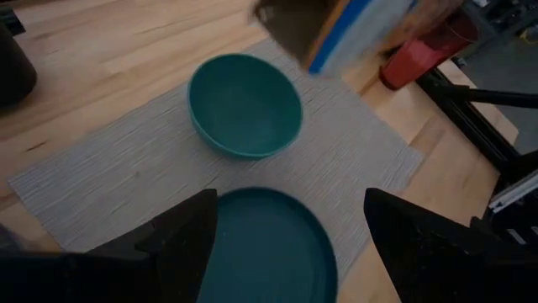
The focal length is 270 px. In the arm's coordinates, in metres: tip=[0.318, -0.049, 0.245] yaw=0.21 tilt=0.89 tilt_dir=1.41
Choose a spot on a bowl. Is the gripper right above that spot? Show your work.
Bowl: pixel (245, 108)
Spot straight below the gripper: (191, 258)
Error right in the picture ≈ 0.044 m
Error up in the picture ≈ 0.198 m
Picture right, in the arm's axes = (cos(yaw), sin(yaw)) = (cos(0.21), sin(0.21)) = (0.978, 0.208)
Picture up, in the arm's axes = (-sin(yaw), cos(yaw)) = (-0.208, 0.978)
Move = error right · picture right + error up · picture up = 0.044 · (0.978, 0.208) + 0.198 · (-0.208, 0.978) = (0.002, 0.203) m
Goal = tip + move = (0.318, -0.049) + (0.002, 0.203) = (0.320, 0.154) m
Distance to move = √(0.002² + 0.203²) = 0.203 m
Lined up (within 0.02 m)? 0.203 ≥ 0.02, so no
